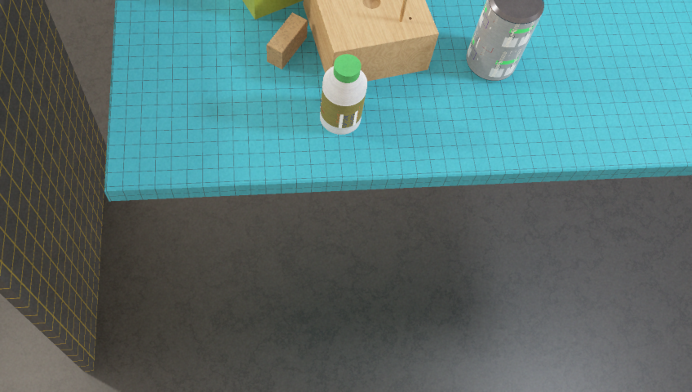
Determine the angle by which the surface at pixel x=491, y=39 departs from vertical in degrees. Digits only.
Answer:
0
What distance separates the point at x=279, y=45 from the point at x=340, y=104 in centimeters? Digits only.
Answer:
12.8
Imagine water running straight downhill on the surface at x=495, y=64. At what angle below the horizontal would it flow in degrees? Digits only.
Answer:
90
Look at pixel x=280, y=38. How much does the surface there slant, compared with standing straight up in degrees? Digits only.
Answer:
90
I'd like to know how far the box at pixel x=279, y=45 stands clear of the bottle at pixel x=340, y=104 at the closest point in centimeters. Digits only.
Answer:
7.3
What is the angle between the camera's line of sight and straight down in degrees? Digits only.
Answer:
26
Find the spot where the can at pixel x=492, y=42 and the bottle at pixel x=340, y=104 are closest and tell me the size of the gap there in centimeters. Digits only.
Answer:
15.9
